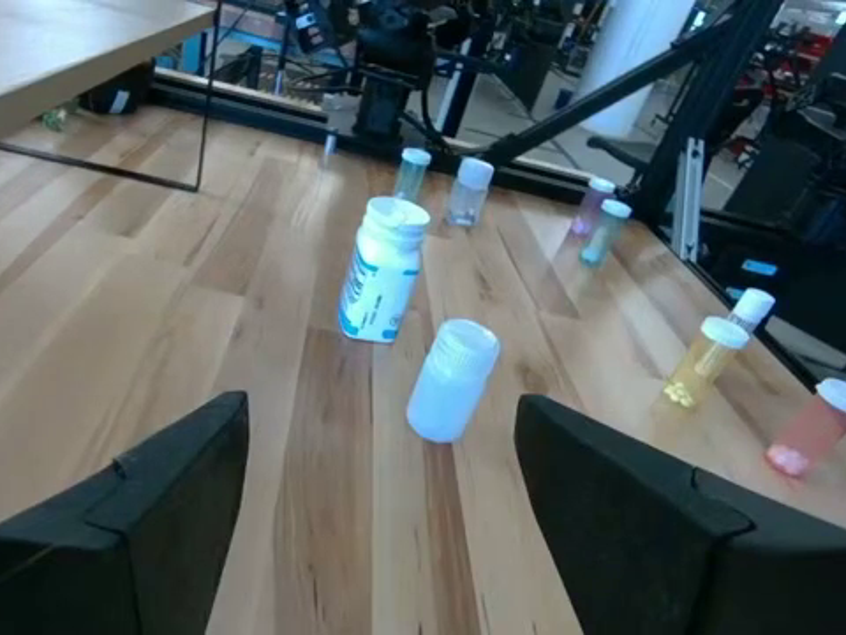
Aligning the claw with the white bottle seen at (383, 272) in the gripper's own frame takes 0.014 m right and 0.034 m down.
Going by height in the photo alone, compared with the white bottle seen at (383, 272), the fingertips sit lower.
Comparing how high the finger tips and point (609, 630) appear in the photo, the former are higher.
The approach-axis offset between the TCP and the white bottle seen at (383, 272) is 0.239 m.
